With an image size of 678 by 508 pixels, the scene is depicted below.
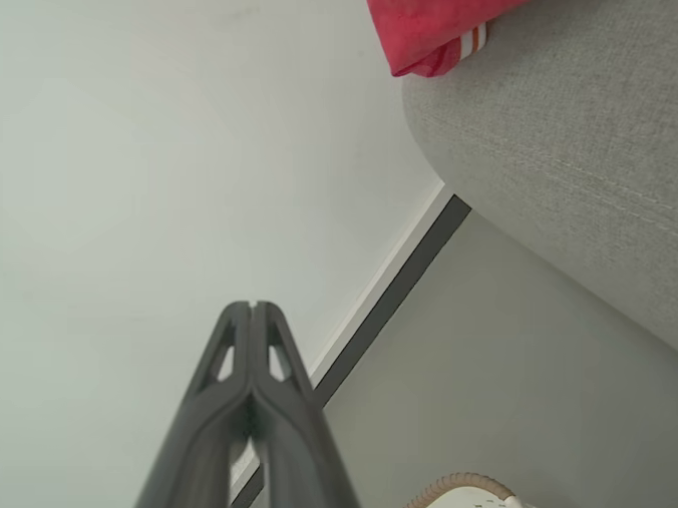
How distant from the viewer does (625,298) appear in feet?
0.867

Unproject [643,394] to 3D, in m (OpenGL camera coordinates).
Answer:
(0.285, -0.133, -0.498)

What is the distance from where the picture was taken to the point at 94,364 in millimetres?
715

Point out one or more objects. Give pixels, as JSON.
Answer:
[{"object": "striped cuff", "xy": [470, 43]}]

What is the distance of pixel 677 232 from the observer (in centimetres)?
20.4

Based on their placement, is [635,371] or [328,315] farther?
[328,315]

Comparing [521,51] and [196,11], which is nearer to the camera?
[521,51]

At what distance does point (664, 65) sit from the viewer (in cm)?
20.4

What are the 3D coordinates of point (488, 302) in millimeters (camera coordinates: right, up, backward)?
(198, -66, -698)

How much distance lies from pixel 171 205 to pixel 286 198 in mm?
159

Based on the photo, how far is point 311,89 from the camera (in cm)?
63.5

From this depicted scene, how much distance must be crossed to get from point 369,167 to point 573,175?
1.545ft

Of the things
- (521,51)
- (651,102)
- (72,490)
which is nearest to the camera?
(651,102)

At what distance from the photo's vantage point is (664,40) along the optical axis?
205mm

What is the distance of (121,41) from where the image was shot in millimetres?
540

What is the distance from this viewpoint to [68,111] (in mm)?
552

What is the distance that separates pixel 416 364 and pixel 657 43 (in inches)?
23.79

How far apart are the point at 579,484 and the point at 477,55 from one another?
16.85 inches
